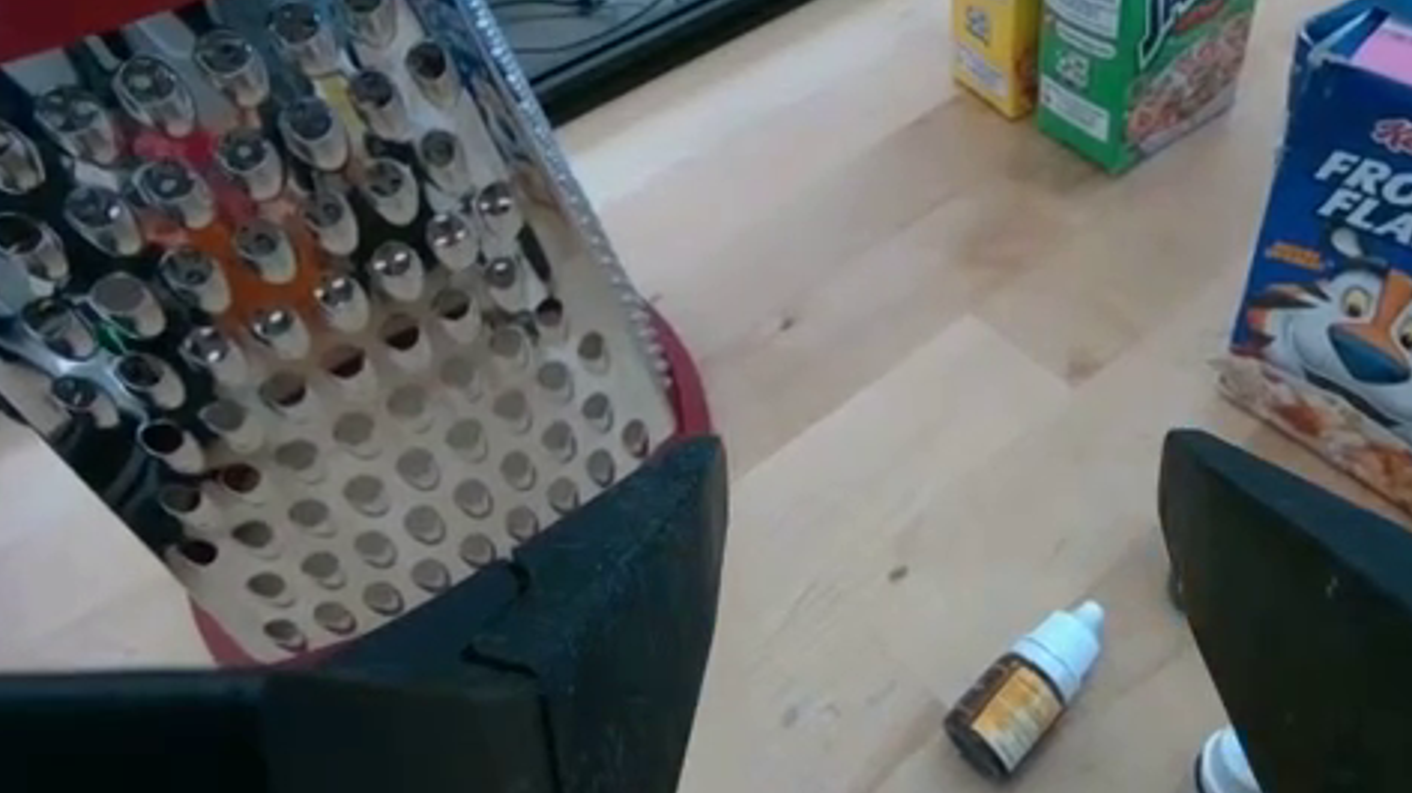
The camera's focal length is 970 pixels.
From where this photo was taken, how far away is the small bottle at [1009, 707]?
21.8 cm

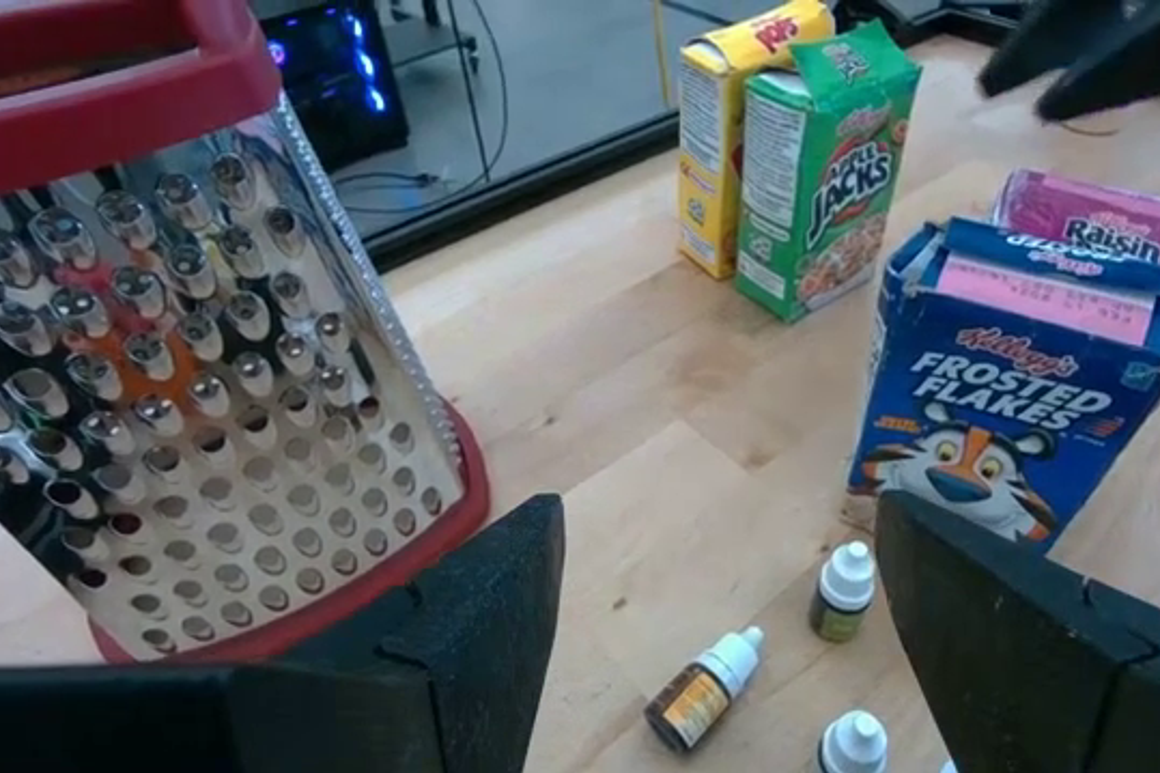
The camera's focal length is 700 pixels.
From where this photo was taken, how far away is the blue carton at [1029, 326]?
18.8 cm

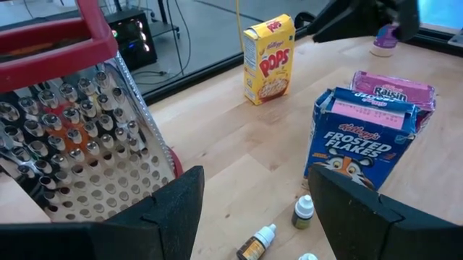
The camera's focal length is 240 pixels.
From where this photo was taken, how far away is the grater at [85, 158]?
20.1 cm

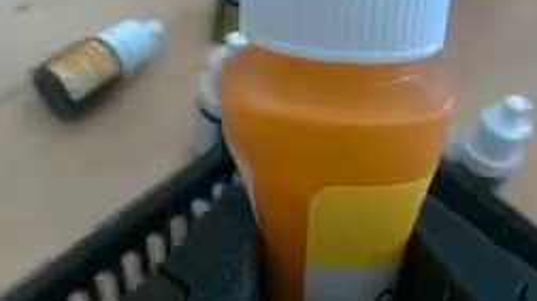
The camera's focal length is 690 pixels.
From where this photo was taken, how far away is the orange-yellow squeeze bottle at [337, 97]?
7.7 cm

